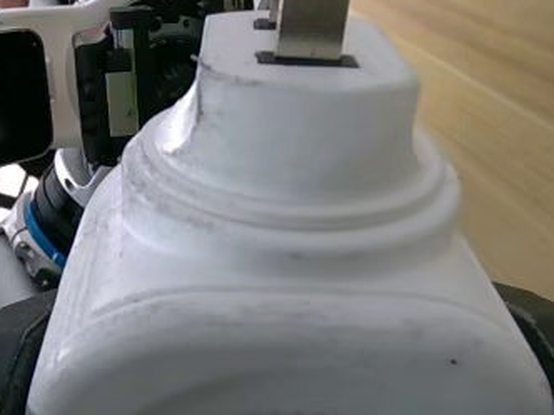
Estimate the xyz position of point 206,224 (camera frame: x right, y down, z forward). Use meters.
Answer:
(-0.007, 0.002, 0.063)

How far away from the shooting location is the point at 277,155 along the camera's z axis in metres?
0.062

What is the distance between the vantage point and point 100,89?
0.193 metres

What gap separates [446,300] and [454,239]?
0.44 inches

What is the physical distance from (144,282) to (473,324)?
0.032 meters

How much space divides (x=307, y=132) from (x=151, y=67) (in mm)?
142

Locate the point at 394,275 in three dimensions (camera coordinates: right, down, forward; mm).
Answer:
(12, 7, 66)

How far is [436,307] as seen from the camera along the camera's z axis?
0.210 feet

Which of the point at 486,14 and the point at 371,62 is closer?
the point at 371,62

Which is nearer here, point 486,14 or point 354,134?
point 354,134

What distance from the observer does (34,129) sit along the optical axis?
0.650ft

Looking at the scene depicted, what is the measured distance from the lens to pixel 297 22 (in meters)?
0.066

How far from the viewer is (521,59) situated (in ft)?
1.170

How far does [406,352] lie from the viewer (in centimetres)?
6.2

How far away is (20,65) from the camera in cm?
19.0

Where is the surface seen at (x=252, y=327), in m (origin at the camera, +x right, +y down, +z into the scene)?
(-0.002, 0.011, 0.059)

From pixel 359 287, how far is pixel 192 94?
0.088ft

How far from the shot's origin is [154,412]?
6.1cm

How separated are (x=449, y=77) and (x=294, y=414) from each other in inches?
14.42
